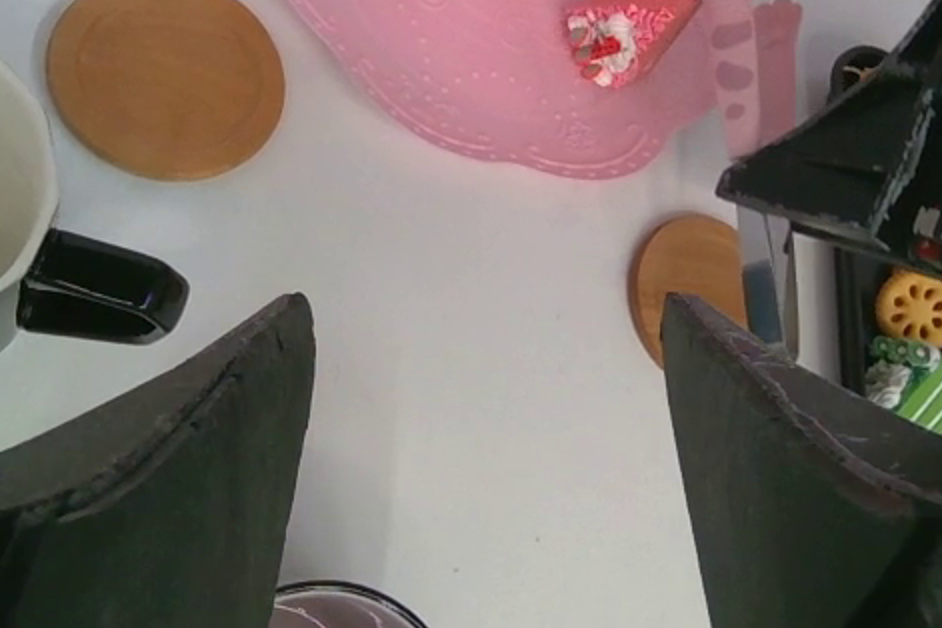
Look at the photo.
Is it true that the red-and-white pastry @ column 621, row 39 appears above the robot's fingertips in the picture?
yes
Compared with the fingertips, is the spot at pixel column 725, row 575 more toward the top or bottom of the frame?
bottom
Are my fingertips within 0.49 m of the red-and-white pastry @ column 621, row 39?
yes
